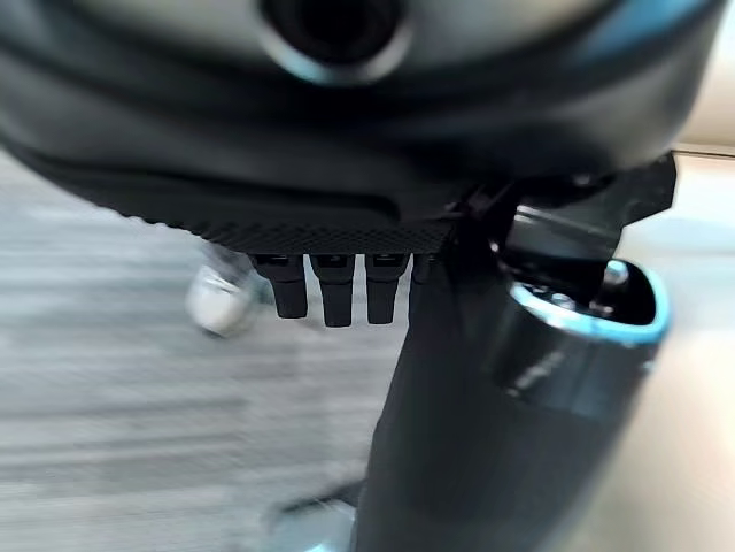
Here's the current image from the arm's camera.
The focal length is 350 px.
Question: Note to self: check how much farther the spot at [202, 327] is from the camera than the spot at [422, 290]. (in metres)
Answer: 0.537m

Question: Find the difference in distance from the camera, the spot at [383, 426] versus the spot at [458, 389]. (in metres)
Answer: 0.022m

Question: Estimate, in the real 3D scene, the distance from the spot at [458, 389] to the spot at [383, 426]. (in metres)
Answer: 0.031m

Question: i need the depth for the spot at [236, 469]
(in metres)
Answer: 0.536m

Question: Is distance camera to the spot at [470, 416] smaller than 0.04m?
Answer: no

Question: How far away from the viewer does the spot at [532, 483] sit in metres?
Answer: 0.068m

